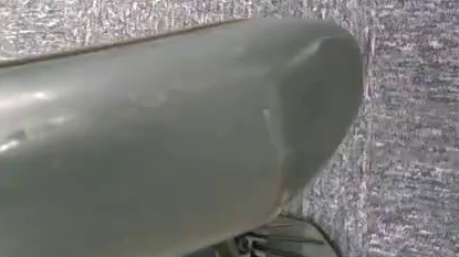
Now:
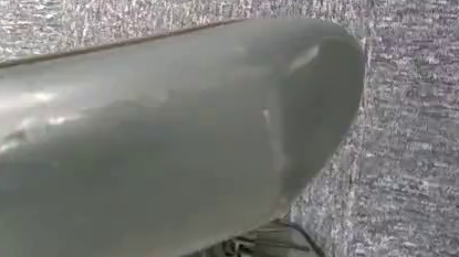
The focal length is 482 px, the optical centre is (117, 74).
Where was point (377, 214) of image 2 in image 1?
[390, 203]
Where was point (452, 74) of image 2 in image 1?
[458, 57]
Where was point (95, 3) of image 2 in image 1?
[97, 8]
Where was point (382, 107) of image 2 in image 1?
[388, 95]
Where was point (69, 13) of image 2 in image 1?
[71, 20]
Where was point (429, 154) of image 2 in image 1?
[439, 140]
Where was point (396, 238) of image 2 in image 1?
[411, 227]
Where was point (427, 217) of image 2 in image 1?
[441, 204]
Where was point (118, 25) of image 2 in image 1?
[121, 29]
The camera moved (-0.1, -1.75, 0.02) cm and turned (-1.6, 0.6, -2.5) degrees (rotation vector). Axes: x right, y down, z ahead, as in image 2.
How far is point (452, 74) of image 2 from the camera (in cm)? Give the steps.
In image 1: (458, 57)
Lens distortion: small
Without the rotation = (458, 57) rotated by (1.6, -0.6, 2.5) degrees = (452, 58)
Disparity in y = 58 − 74 = -16 px
Pixels from centre = 58 − 74 = -16 px
Depth = (focal length × move down − pixels from centre × move ahead) ÷ disparity = (482 × (-1.75) − (-16) × 0.02) ÷ (-16) = (-843.5 − (-0.32)) ÷ (-16) = -843.18 ÷ (-16) = 52.7 cm
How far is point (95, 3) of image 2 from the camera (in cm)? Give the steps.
In image 1: (97, 8)
Lens distortion: small
Without the rotation = (97, 8) rotated by (1.6, -0.6, 2.5) degrees = (95, -7)
Disparity in y = -7 − 3 = -10 px
Pixels from centre = -7 − 74 = -81 px
Depth = (focal length × move down − pixels from centre × move ahead) ÷ disparity = (482 × (-1.75) − (-81) × 0.02) ÷ (-10) = (-843.5 − (-1.62)) ÷ (-10) = -841.88 ÷ (-10) = 84.2 cm
